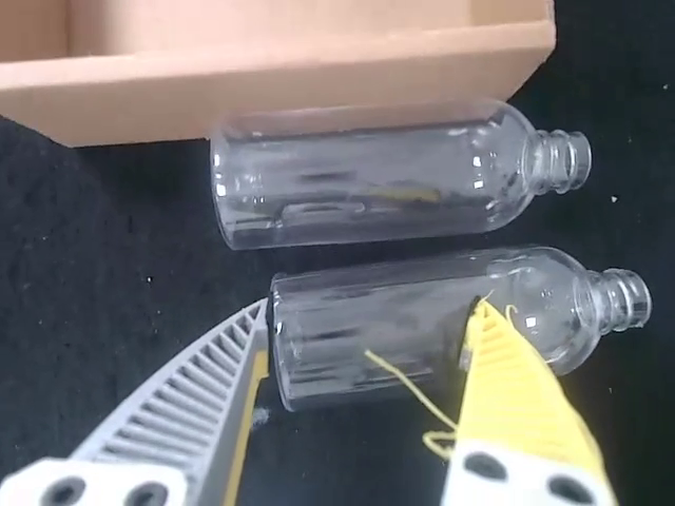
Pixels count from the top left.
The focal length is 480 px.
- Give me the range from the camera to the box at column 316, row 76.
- 12.4 cm
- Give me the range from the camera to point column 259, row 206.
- 13.4 cm
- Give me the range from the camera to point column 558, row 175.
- 14.0 cm
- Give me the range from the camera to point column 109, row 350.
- 16.6 cm
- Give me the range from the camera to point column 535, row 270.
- 14.0 cm
